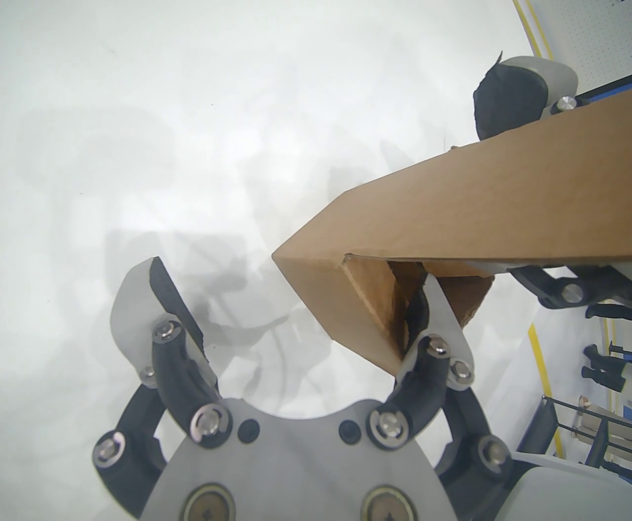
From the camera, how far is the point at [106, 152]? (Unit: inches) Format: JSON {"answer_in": 4.4}
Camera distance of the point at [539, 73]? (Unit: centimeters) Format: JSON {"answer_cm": 11.5}
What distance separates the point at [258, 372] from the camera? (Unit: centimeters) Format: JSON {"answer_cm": 15.1}
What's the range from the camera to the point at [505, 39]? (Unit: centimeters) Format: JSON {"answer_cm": 29.4}
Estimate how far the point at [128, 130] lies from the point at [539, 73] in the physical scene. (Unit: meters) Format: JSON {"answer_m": 0.225}
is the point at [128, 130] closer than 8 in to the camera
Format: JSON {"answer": true}
